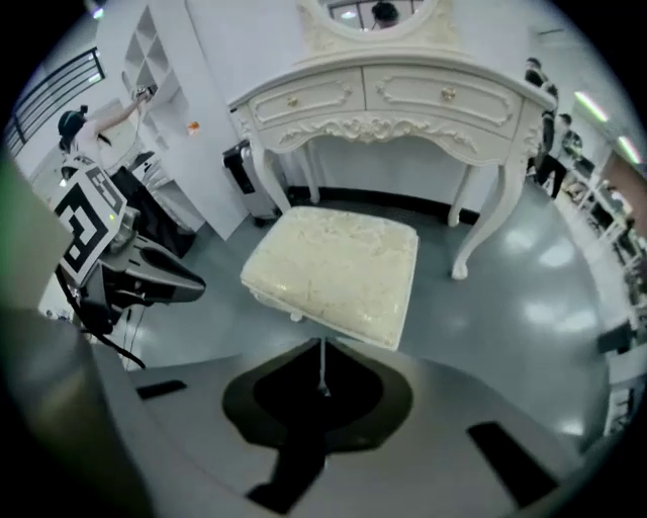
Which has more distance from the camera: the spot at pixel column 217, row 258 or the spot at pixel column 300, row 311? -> The farther one is the spot at pixel column 217, row 258.
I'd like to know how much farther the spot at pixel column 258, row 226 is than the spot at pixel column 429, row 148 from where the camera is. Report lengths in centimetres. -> It's 48.6 cm deeper.
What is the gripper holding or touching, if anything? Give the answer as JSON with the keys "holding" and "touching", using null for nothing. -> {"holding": null, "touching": null}
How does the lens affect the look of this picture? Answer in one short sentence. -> It's a wide fisheye view, with curved distortion and dark corners.
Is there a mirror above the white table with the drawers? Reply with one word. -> Yes
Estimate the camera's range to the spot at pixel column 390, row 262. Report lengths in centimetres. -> The camera is 25.7 cm from the spot at pixel column 390, row 262.
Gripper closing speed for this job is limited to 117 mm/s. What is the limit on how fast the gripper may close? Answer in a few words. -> 117 mm/s
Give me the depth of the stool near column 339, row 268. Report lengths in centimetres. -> It's about 26.8 cm away.
